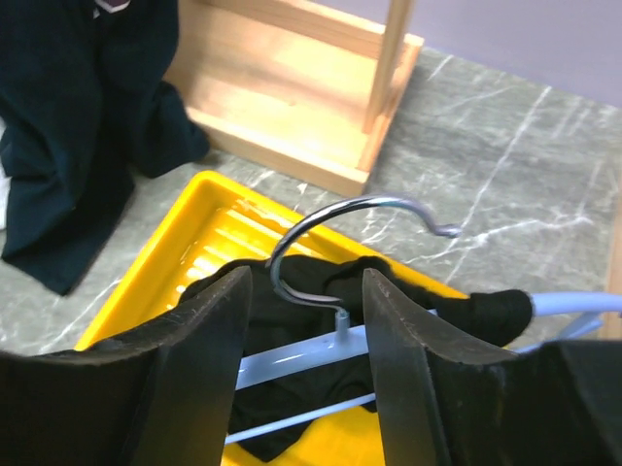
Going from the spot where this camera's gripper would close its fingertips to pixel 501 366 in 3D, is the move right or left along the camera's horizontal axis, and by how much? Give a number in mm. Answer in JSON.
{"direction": "right", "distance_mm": 25}

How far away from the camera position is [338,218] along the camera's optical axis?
18.83 inches

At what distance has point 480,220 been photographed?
48.2 centimetres

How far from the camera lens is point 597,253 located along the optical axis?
0.471m

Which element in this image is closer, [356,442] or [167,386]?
[167,386]

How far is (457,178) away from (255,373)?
429mm

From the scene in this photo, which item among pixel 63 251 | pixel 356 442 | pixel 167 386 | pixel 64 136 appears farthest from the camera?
pixel 63 251

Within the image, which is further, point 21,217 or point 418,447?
point 21,217

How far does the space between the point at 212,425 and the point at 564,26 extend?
59.9cm

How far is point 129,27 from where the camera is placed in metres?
0.444

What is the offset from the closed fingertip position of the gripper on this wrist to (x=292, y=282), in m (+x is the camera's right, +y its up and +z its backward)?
(-0.023, -0.037, -0.253)

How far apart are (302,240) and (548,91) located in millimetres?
428

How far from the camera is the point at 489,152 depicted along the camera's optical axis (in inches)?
20.30

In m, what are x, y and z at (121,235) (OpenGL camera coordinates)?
(-0.240, -0.006, -0.464)

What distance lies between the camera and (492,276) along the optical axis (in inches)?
18.05

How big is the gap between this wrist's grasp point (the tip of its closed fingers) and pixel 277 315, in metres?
0.233

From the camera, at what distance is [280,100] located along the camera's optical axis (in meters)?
0.528

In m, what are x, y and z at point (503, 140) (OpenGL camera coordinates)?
(0.255, 0.125, -0.523)

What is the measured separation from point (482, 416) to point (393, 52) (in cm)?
38.8

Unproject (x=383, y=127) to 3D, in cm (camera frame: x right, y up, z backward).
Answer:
(7.9, 12.5, -46.3)

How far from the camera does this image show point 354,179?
439 mm

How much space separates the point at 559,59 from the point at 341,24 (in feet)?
0.997

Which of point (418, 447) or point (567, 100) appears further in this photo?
point (567, 100)

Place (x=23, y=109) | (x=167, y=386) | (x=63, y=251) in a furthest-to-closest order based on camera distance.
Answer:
(x=63, y=251), (x=23, y=109), (x=167, y=386)

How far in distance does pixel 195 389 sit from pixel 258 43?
57.5 cm

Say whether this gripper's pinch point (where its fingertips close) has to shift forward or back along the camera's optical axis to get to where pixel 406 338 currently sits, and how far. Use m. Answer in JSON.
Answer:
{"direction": "back", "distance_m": 0.069}

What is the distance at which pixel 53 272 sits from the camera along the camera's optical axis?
1.436 feet
